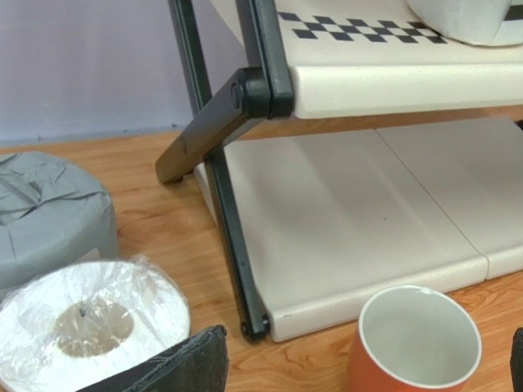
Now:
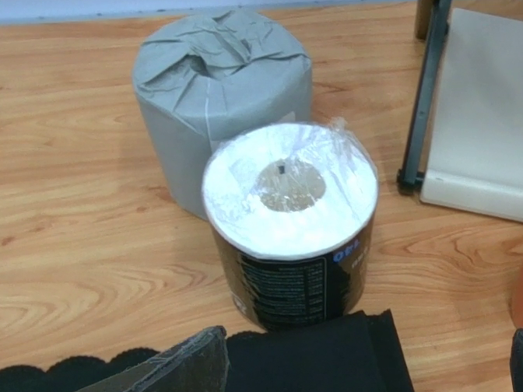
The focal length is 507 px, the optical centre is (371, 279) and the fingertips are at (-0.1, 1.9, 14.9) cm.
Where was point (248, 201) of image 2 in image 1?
[42, 353]
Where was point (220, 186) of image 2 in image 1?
[8, 340]
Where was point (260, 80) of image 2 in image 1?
[53, 222]
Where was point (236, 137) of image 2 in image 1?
[28, 283]
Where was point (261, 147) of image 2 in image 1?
[58, 291]
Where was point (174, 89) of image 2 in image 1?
out of view
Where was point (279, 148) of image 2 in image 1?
[79, 290]
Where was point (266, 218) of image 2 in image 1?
[65, 368]
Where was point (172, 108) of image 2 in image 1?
out of view
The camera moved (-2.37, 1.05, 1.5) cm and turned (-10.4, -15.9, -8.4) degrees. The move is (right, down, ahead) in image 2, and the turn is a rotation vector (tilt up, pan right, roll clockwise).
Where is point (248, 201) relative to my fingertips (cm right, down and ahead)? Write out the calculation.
Match in image 1: (42, 353)
Lens distortion: small, but the point shifts too little to triangulate reliably
Depth by eye ≈ 27.2 cm
Right of the camera = (x − centre x) × depth / focal length = (248 − 371) × 27.2 / 507 = -6.6 cm
Down from the camera = (y − centre y) × depth / focal length = (201 − 279) × 27.2 / 507 = -4.2 cm
From the fingertips = (right, down, depth) − fingertips = (-6.6, -4.2, 27.2) − (-0.1, 1.9, 14.9) = (-6.5, -6.1, 12.3) cm
Is that point where the fingertips would close? no
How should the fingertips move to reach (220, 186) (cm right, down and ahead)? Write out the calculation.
Match in image 1: (8, 340)
Lens distortion: small, but the point shifts too little to triangulate reliably
Depth by eye ≈ 27.9 cm
Right of the camera = (x − centre x) × depth / focal length = (220 − 371) × 27.9 / 507 = -8.3 cm
Down from the camera = (y − centre y) × depth / focal length = (186 − 279) × 27.9 / 507 = -5.1 cm
From the fingertips = (right, down, depth) − fingertips = (-8.3, -5.1, 27.9) − (-0.1, 1.9, 14.9) = (-8.2, -7.0, 13.0) cm
Is that point where the fingertips would close? no
